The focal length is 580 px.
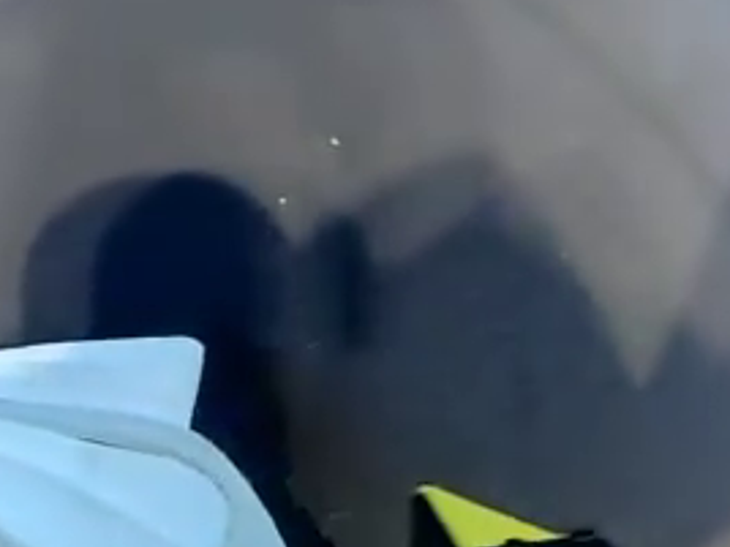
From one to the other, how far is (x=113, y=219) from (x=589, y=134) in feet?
0.468

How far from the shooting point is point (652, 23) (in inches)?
7.15

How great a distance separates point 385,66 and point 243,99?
4.1 centimetres

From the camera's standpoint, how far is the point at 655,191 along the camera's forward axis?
0.175 metres

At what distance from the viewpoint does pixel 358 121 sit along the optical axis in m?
0.152

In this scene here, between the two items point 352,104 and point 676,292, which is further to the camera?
point 676,292

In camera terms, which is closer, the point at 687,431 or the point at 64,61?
the point at 64,61

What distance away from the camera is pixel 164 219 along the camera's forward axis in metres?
0.138

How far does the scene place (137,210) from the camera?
0.449 feet

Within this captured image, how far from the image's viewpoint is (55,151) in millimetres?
133

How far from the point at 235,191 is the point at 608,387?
0.125m

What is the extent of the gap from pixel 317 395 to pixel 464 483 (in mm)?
50

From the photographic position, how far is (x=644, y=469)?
0.552 feet

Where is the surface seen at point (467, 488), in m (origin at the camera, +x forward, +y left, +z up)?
(0.153, -0.030, -0.060)

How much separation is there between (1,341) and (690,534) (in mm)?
235

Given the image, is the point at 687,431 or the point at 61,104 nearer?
the point at 61,104

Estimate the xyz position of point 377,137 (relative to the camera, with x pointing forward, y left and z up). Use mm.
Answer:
(153, -4, 37)

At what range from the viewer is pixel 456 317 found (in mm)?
155

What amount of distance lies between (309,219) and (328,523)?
0.081 meters

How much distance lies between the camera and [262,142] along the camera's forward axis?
14.6 centimetres

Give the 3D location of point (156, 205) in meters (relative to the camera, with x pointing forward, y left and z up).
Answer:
(0.138, 0.052, 0.017)
